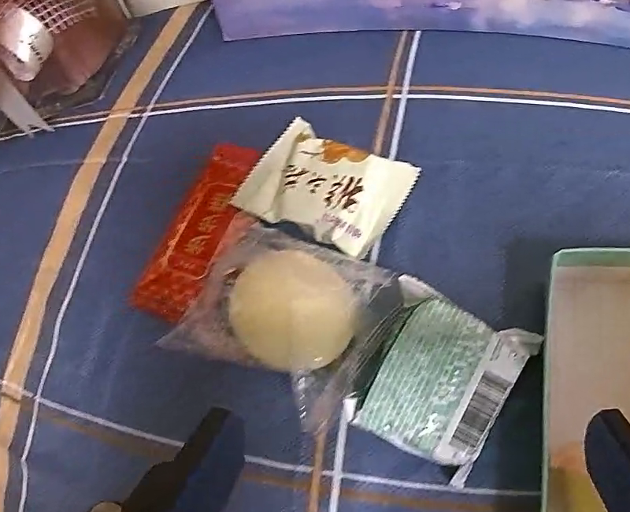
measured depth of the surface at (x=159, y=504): 0.075m
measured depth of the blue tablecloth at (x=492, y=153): 0.253m
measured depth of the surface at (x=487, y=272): 0.222m
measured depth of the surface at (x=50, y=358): 0.276m
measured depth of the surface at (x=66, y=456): 0.242m
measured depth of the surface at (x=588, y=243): 0.214m
